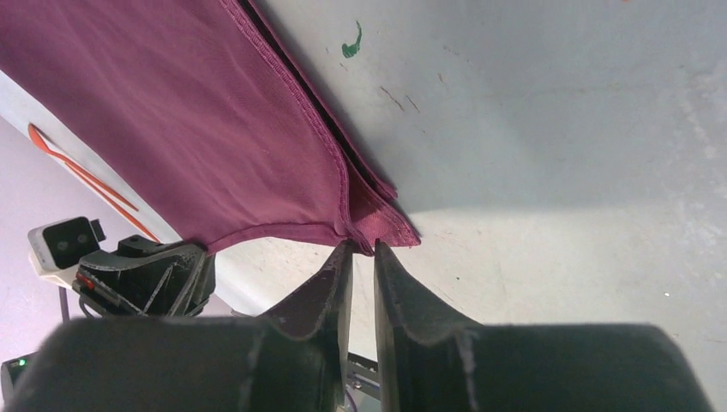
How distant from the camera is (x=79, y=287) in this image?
32.3cm

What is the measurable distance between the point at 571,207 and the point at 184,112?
6.79 inches

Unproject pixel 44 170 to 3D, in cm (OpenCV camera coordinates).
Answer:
(-60.5, -6.7, 68.5)

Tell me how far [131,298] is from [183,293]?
2.04 inches

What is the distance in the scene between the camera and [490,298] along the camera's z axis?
0.161 meters

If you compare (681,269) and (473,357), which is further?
(681,269)

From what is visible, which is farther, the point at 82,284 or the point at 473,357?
the point at 82,284

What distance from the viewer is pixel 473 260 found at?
147 millimetres

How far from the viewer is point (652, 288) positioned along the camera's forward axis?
107 mm

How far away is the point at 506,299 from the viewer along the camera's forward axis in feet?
0.507

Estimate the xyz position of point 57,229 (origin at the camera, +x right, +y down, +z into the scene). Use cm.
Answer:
(-28.7, 2.2, 33.9)

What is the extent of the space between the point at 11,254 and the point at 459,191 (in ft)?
2.774

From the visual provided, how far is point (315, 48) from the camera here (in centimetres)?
11.1

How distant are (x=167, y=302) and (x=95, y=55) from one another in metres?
0.205

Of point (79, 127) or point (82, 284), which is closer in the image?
point (79, 127)

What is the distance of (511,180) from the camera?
107 mm

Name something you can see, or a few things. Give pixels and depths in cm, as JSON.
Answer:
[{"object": "napkin", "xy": [189, 112], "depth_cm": 17.9}]

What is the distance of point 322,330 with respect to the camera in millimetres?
66
